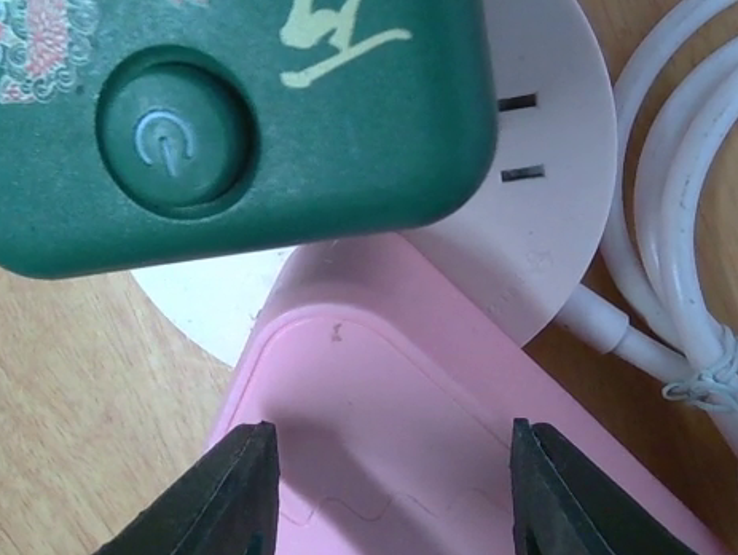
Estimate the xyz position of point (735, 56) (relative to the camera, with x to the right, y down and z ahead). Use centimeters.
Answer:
(8.0, -4.8, 13.0)

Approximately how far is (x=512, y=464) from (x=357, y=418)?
0.98 inches

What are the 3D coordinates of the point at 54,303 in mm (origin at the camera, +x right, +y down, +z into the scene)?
(-87, 7, 176)

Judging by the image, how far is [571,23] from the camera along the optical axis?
0.10 m

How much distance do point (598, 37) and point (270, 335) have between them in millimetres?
103

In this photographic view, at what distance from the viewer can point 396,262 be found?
111 millimetres

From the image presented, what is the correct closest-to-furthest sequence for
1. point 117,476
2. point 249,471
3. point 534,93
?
point 249,471
point 534,93
point 117,476

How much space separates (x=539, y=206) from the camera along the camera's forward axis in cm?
11.3

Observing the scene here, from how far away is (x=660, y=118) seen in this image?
136mm

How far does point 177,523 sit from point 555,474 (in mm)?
45

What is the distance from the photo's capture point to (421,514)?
0.11 m

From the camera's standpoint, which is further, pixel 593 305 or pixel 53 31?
pixel 593 305

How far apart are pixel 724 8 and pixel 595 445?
0.332 ft

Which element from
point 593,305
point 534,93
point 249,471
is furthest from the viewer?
point 593,305

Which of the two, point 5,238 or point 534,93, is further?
point 534,93

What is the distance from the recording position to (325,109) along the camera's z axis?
0.175 ft

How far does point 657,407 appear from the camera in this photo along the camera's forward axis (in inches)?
5.81

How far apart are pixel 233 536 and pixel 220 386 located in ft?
0.29

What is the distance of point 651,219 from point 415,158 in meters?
0.10

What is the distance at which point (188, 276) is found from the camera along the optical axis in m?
0.13

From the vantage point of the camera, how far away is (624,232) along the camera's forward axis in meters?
0.14

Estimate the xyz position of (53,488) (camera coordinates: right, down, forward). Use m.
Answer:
(-0.089, 0.059, 0.183)

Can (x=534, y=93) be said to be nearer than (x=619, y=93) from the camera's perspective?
Yes
